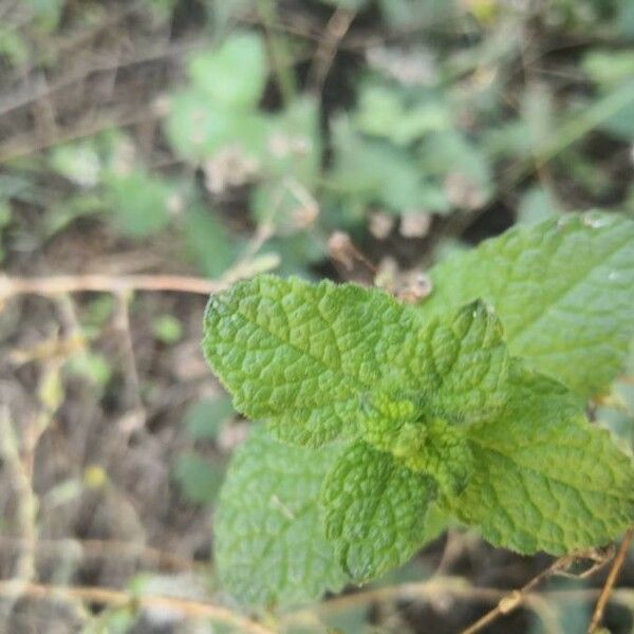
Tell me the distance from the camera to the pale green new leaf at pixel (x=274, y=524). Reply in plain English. The camera is separated from the pale green new leaf at pixel (x=274, y=524) by 0.27 m.
